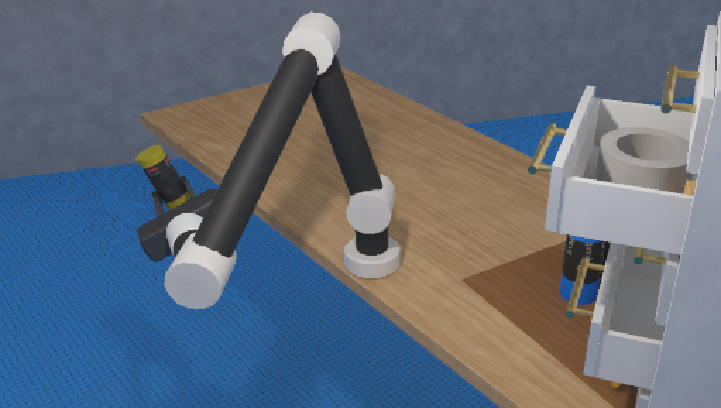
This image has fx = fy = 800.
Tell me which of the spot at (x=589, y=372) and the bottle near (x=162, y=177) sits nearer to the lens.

the spot at (x=589, y=372)

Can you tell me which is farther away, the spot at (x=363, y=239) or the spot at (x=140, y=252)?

the spot at (x=140, y=252)

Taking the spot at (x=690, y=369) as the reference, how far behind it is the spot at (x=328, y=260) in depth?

around 1.7 ft

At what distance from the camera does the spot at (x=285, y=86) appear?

around 3.7 ft

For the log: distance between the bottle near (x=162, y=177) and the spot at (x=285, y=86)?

around 1.0 ft

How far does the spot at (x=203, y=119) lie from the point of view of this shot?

around 6.2 ft

